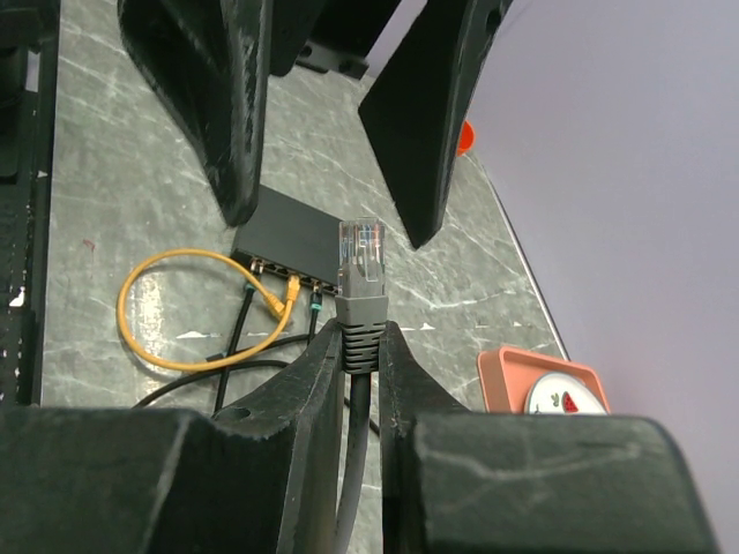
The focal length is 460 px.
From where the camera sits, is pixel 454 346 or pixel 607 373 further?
pixel 607 373

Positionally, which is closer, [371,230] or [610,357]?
[371,230]

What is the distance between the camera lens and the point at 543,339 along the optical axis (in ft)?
2.457

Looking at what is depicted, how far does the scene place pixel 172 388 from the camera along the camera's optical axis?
0.363m

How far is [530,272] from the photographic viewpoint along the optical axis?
82.9cm

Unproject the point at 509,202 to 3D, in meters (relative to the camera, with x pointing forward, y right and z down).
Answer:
(0.885, 0.257, -0.141)

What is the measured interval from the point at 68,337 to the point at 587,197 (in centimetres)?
73.8

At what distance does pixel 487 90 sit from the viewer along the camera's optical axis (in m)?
0.933

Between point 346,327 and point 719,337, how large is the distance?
0.660 m

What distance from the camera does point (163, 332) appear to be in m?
0.413

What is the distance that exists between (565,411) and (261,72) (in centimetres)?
65.7

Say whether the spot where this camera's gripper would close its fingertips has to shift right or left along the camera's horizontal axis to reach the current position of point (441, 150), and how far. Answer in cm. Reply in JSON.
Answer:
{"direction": "right", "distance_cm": 2.8}

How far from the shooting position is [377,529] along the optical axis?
0.437 m

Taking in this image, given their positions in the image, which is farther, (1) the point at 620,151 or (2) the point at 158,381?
(1) the point at 620,151

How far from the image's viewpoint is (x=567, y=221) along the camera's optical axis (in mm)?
785

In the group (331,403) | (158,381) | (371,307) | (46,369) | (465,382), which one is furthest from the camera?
(465,382)

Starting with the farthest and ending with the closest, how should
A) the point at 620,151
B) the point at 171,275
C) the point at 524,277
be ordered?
the point at 524,277, the point at 620,151, the point at 171,275

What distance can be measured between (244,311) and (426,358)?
243mm

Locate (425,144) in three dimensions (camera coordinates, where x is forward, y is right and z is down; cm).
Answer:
(16.5, 1.7, -4.7)

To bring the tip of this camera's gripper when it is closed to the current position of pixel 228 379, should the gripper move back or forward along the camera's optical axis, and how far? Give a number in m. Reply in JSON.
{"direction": "forward", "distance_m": 0.277}

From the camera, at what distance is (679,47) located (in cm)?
64.4

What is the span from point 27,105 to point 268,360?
345 mm

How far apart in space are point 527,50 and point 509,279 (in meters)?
0.445

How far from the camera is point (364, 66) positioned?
0.199 m

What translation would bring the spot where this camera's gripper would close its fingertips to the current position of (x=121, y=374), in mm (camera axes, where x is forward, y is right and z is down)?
(229, -210, 65)

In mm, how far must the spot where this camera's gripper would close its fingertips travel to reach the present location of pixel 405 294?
469

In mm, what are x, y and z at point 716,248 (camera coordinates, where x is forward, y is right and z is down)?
(601, 453, -35)
